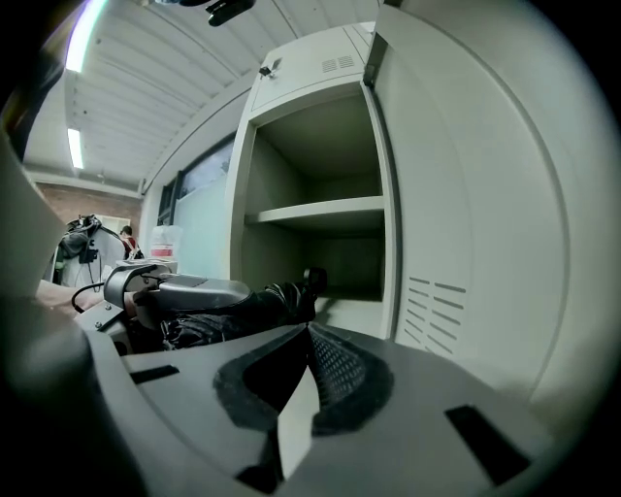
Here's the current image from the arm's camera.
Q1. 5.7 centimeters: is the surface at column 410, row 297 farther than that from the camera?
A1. yes

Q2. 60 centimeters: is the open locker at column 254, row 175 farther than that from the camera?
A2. no

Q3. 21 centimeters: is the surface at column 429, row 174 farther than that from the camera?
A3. no

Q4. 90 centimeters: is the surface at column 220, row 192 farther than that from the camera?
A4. yes

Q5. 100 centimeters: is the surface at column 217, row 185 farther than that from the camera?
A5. yes

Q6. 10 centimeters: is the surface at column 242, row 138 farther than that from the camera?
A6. yes

